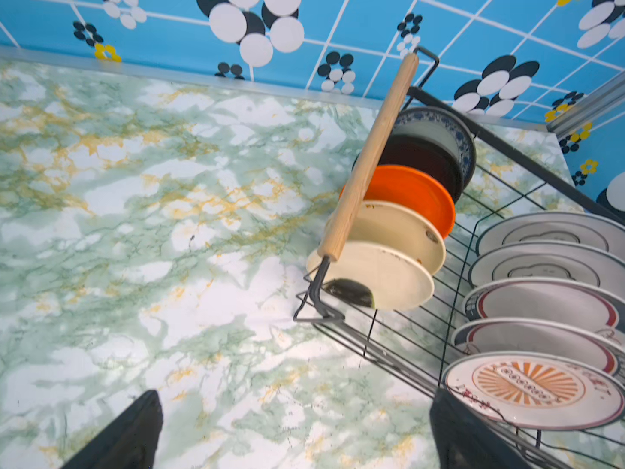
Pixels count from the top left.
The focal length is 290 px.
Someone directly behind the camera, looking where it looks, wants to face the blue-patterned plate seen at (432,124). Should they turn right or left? Right
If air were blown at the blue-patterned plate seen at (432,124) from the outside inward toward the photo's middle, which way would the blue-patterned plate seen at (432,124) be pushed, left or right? Left
